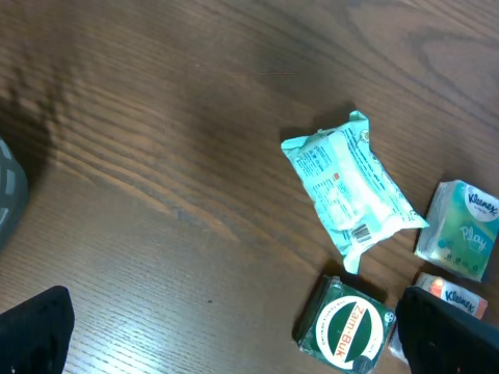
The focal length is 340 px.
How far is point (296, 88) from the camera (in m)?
0.320
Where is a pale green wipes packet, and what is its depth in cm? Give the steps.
Location: (365, 211)
Edges: (325, 130), (383, 239)
Size in the image = √((383 − 325)² + (239 − 130)²) = 123 px
Physical size ≈ 10.0 cm
Depth = focal length × physical size ÷ size in the image = 340 × 10.0 ÷ 123 = 27.6 cm
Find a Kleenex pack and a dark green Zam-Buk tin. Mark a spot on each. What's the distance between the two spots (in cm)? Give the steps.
Kleenex pack: pixel (466, 212), depth ≈ 28.6 cm
Dark green Zam-Buk tin: pixel (348, 322), depth ≈ 26.9 cm
Offset across the image ≈ 13.8 cm
Depth offset = 28.6 − 26.9 = 1.7 cm
Straight-line distance = √(offset across the image² + depth offset²) = √(13.8² + 1.7²) = 13.9 cm
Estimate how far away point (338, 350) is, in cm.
26.5
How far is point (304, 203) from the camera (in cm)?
30.5
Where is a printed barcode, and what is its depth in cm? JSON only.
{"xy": [360, 233], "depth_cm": 27.3}
